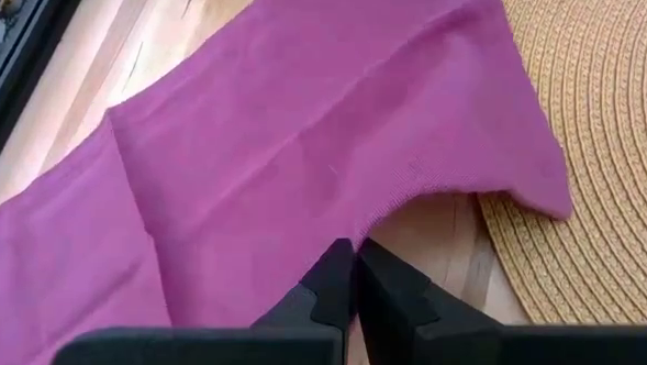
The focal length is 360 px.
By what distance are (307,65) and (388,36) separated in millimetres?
50

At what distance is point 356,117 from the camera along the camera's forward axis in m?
0.196

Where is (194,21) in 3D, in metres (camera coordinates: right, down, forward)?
(-0.096, -0.120, 0.266)

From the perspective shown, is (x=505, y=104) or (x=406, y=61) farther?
(x=406, y=61)

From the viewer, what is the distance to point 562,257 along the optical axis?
15.3 cm

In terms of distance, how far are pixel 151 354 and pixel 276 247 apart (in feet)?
0.512

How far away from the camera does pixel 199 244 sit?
20.0 centimetres

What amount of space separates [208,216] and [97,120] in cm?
13.4

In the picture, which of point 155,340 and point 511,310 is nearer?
point 155,340

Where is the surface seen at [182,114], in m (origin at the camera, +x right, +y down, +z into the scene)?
(-0.093, -0.045, 0.236)

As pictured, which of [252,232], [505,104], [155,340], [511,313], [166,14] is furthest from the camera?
[166,14]

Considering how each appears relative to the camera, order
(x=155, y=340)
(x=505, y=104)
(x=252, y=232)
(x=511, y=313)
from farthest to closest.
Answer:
(x=252, y=232) → (x=505, y=104) → (x=511, y=313) → (x=155, y=340)

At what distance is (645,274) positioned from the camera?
141mm

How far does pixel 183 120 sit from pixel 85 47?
13.9 centimetres

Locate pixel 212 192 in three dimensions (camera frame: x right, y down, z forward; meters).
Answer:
(-0.065, 0.006, 0.209)

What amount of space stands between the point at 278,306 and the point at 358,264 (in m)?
0.030

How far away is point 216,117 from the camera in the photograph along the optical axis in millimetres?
228

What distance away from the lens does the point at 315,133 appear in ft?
0.654

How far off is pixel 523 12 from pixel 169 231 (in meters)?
0.233

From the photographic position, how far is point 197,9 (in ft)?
0.885

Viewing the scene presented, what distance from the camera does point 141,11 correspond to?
0.287 metres

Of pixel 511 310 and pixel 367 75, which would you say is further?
pixel 367 75

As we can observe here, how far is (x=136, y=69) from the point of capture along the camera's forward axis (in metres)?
0.268
